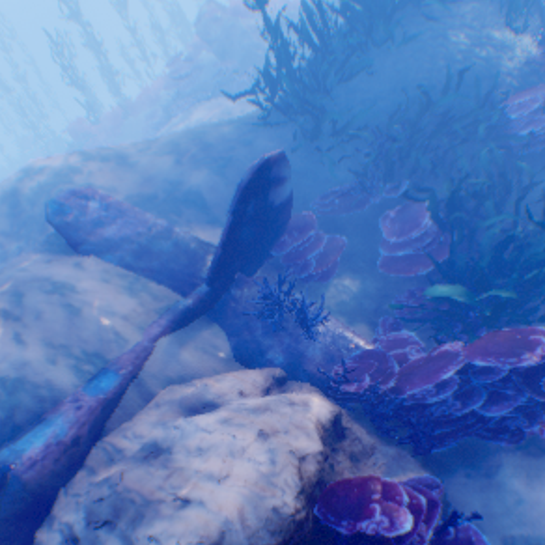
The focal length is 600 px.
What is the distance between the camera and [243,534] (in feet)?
13.8

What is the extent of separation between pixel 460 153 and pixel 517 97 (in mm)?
1206

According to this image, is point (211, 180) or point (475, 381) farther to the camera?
point (211, 180)

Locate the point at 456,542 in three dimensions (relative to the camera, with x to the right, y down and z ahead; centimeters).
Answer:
(162, 238, 487)

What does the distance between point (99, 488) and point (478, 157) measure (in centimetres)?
770

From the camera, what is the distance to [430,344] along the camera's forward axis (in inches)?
308

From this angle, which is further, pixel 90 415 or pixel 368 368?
pixel 368 368

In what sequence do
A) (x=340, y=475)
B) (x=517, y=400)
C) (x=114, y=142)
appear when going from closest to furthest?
(x=340, y=475)
(x=517, y=400)
(x=114, y=142)

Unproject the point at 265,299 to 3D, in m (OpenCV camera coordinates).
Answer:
(-0.08, 0.41, 7.71)

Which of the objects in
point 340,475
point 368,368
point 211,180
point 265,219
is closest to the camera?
point 340,475

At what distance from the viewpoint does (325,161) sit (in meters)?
10.9

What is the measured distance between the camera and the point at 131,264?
314 inches

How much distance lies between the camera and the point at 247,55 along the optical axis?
21.9m

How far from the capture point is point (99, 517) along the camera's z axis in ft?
16.0

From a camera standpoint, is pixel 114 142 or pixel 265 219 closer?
pixel 265 219

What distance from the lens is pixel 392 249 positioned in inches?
347

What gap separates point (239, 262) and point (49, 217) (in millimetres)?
2677

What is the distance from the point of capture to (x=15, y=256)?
34.1ft

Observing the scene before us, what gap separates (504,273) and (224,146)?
18.4ft

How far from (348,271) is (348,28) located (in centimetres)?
531

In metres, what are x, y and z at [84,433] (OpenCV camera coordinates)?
(-1.96, 1.72, 6.12)

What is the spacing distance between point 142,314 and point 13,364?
152 cm

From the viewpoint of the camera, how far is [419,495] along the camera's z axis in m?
4.72
